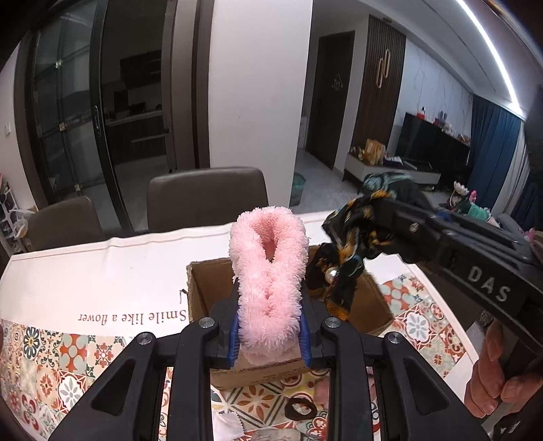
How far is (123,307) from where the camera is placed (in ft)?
1.109

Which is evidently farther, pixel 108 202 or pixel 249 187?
pixel 108 202

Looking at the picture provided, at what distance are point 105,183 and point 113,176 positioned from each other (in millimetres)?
132

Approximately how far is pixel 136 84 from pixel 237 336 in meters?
3.767

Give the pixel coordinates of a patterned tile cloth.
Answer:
(68, 360)

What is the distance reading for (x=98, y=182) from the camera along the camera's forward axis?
1.153 meters

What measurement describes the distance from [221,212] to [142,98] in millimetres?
3286

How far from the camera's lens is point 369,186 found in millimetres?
135

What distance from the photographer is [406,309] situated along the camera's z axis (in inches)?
14.99

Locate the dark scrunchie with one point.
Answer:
(343, 258)

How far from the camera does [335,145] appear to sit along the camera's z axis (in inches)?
106.00

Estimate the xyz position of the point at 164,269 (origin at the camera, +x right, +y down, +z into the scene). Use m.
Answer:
(-0.239, 0.089, 0.431)

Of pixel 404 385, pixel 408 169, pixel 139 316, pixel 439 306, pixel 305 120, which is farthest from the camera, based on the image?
pixel 305 120

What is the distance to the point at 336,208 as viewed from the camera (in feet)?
6.831

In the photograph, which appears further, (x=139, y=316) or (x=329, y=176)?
(x=329, y=176)

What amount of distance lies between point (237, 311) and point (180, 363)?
0.039m

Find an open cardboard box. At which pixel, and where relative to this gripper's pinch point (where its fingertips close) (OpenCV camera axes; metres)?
[204, 292], offset (-0.098, 0.058, 0.166)

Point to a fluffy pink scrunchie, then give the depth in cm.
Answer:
(268,271), 10.0 cm

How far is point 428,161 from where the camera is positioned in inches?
103.79

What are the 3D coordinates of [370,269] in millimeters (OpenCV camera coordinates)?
(254, 97, 474)

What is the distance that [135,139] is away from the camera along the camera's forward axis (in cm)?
246.8

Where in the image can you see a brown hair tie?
[300, 409]
